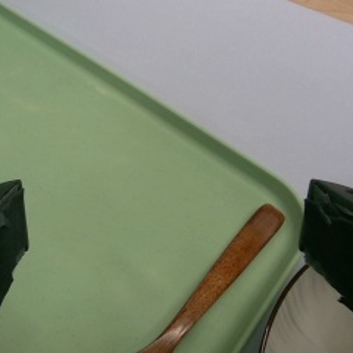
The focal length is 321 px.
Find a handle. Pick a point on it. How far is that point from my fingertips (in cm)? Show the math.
Where the fingertips would meet: pixel (161, 194), depth ≈ 11.2 cm
Handle: pixel (222, 280), depth ≈ 16.9 cm
Ahead = object depth − fingertip depth = 16.9 − 11.2 = 5.7 cm
Right of the fingertips ≈ 3.7 cm
Down from the fingertips ≈ 4.9 cm
Total distance = √(ahead² + right² + down²) = √(5.7² + 3.7² + 4.9²) = 8.4 cm
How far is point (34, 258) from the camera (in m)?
0.18
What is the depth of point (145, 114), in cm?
24.2
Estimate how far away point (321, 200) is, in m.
0.08
